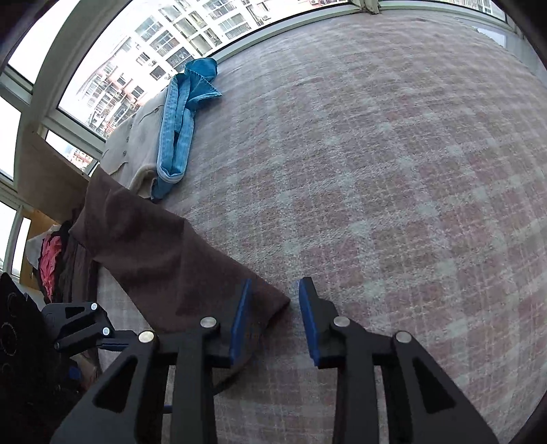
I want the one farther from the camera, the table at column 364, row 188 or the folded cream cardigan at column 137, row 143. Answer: The folded cream cardigan
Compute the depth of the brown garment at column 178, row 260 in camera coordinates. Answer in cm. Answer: 17.2 centimetres
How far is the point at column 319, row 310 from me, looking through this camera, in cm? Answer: 9.1 centimetres
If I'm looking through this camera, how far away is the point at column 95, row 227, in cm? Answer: 23.2 centimetres
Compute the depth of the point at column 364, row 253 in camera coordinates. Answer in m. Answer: 0.120 metres
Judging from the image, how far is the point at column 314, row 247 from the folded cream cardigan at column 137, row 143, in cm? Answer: 31.5 centimetres
